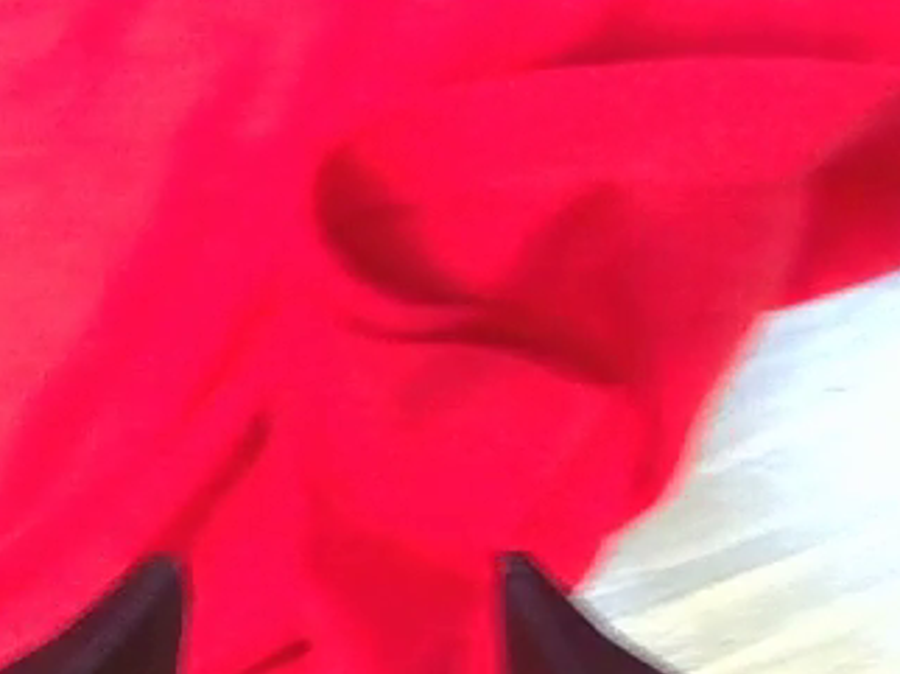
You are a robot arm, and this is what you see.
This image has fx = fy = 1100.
1. How far is the red shirt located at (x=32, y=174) laterally from where the fingertips are?
Around 6.5 centimetres left.
2. Robot self-check: advance 8 centimetres in gripper direction; still short of the red shirt?
Yes
